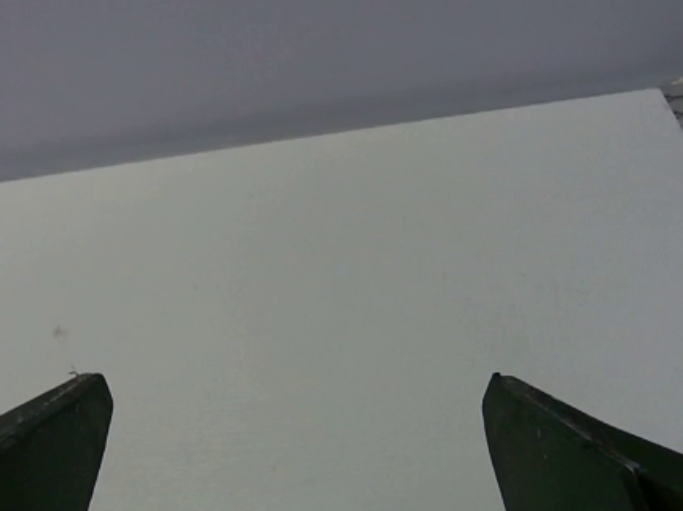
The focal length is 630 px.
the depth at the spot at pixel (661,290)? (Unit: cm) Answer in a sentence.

It's 51.5 centimetres away.

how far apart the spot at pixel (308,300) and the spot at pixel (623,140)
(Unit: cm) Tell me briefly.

Just about 35.0 centimetres.

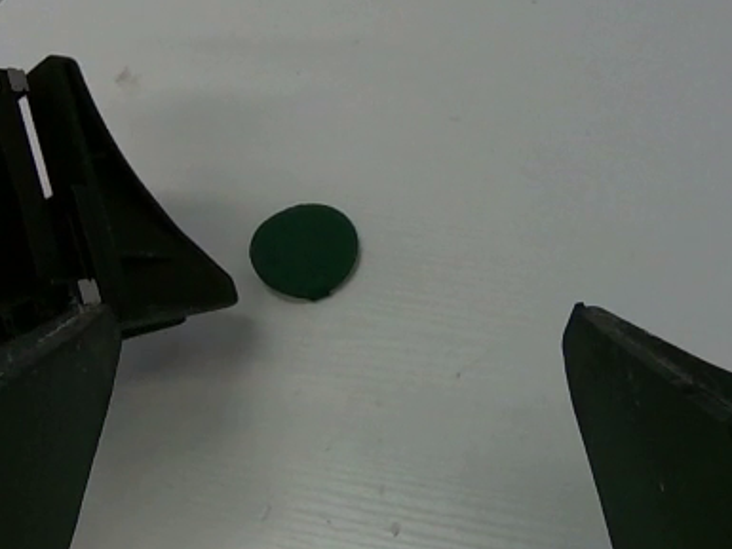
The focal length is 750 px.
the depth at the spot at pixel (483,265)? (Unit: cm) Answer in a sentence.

It's 34.7 centimetres away.

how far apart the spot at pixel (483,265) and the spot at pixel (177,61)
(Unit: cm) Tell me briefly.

Just about 23.0 centimetres.

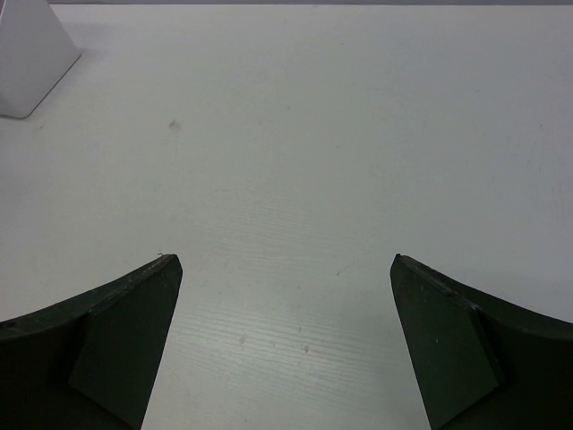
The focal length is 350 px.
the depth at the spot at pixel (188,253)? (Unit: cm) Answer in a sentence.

It's 33.5 centimetres away.

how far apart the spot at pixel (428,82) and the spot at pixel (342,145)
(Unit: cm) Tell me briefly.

Just about 13.4 centimetres.

